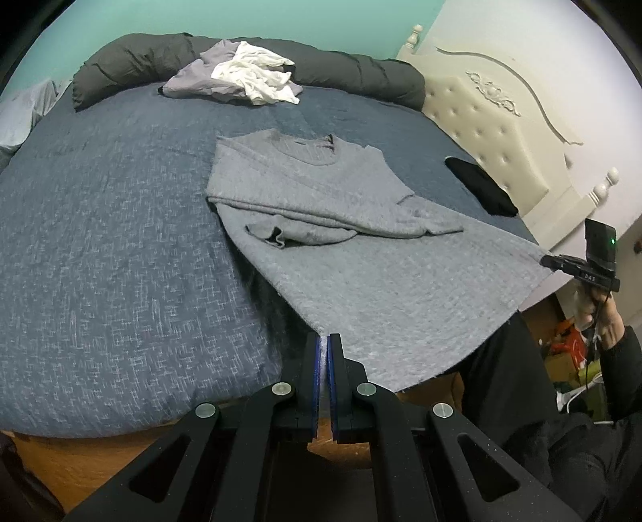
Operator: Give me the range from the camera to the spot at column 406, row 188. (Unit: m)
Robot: 0.612 m
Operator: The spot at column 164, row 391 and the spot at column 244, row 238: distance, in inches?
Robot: 9.0 in
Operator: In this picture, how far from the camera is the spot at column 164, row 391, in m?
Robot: 0.224 m
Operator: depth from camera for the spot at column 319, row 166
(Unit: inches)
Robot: 21.1 in
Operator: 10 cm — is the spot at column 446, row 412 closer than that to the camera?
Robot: yes
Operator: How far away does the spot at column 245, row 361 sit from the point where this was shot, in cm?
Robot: 27.9 cm
